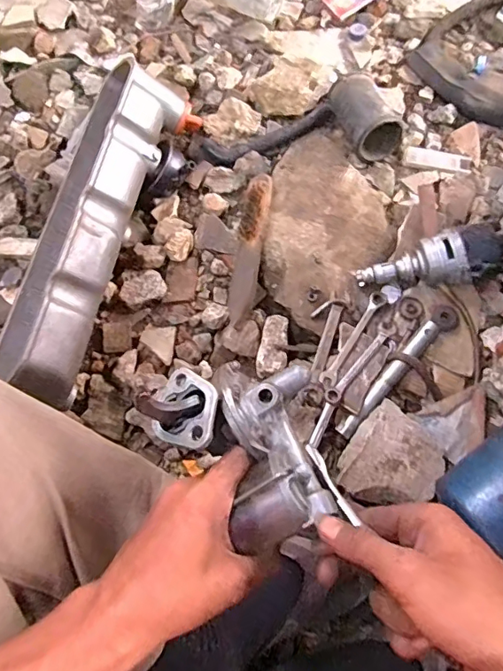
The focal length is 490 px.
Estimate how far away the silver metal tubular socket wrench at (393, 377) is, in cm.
61.8
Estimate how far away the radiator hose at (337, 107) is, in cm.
77.0
